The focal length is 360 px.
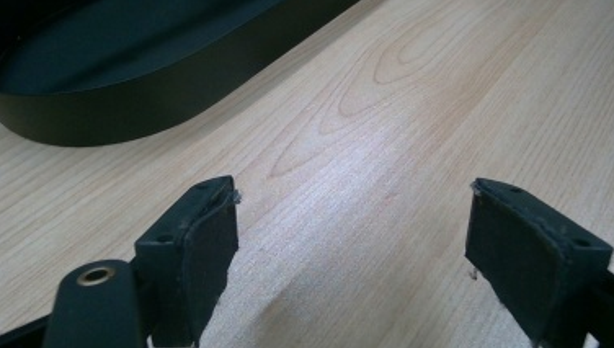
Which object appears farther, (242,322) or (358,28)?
(358,28)

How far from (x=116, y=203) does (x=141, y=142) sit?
1.30 inches

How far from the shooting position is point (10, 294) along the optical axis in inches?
4.94

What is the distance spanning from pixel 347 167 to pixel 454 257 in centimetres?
5.5

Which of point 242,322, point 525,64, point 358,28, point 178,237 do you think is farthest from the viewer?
point 358,28

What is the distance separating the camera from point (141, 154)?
161 millimetres

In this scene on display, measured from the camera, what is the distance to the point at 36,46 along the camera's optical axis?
0.215m

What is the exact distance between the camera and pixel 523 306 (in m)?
0.072

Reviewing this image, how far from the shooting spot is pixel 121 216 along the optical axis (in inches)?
5.60

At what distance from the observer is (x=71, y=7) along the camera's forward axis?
23.8 centimetres

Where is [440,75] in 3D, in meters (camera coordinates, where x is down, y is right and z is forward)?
(-0.051, 0.069, 0.182)

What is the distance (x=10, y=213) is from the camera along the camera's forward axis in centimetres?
14.7

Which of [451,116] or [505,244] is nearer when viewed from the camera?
[505,244]

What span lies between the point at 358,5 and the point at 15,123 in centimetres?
19.5

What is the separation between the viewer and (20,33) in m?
0.221

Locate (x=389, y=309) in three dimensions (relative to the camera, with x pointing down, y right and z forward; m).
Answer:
(0.044, 0.027, 0.114)

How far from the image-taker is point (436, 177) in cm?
14.4

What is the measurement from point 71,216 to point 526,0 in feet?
0.907

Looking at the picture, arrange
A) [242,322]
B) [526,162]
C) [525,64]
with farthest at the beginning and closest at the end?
[525,64] → [526,162] → [242,322]

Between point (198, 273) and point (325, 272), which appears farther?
point (325, 272)

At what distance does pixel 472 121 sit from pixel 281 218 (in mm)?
98

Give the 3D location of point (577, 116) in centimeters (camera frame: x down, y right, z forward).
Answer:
(-2.6, 12.5, 15.9)

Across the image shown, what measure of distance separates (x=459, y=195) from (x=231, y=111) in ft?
0.363
